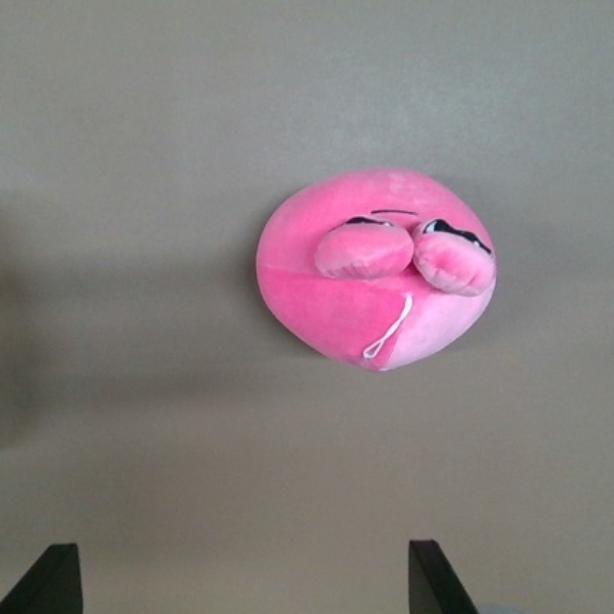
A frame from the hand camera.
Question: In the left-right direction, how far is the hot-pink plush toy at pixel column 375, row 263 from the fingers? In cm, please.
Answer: 6.6 to the right

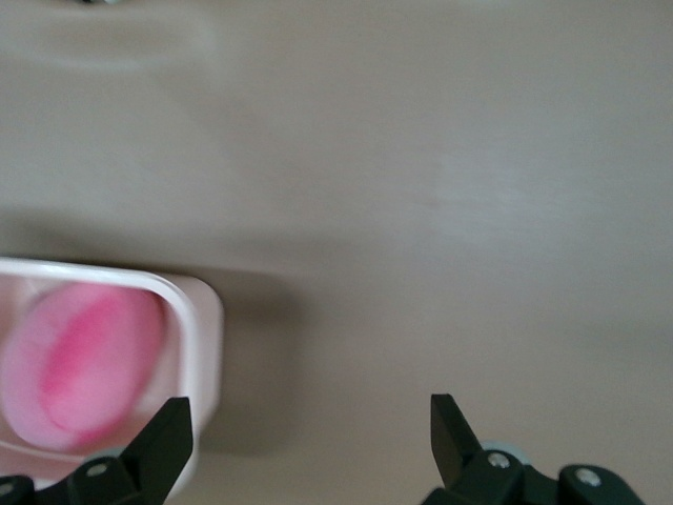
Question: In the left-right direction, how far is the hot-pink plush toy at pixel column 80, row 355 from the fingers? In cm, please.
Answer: 24.2 to the left

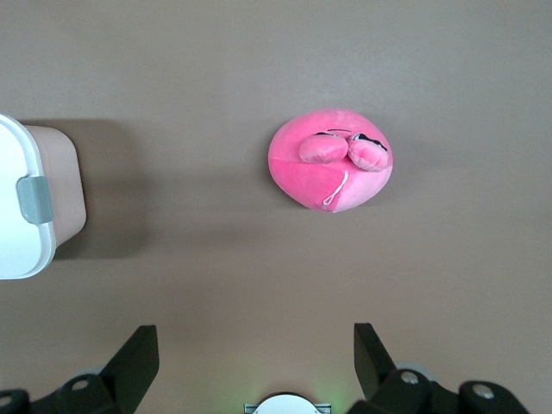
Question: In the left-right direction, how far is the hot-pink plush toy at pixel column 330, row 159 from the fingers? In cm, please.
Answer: 7.6 to the right

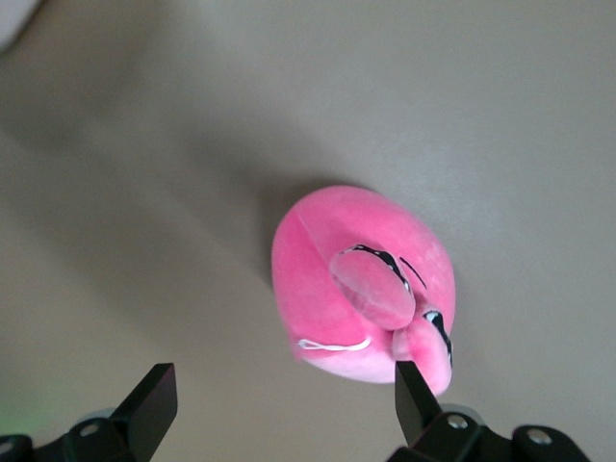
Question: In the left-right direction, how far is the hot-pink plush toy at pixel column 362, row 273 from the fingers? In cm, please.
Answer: 4.1 to the right

